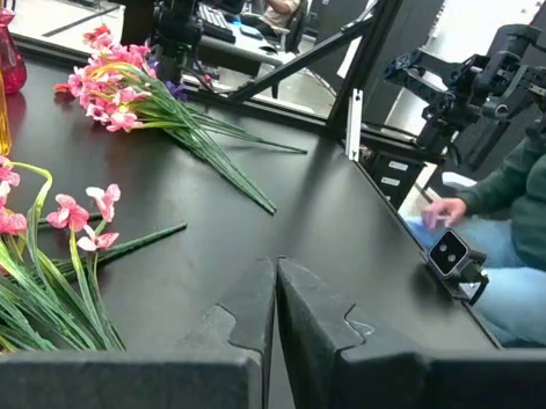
### Quick one: depth of the black table located at 330,216?
It's roughly 48.9 centimeters from the lens.

### How far is the point at 168,115 from me, looking through this camera?
Close to 51.5 centimeters.

### Is the distance from the camera to the point at 321,51 smaller than the distance from the camera to the point at 216,322? (yes/no)
No.

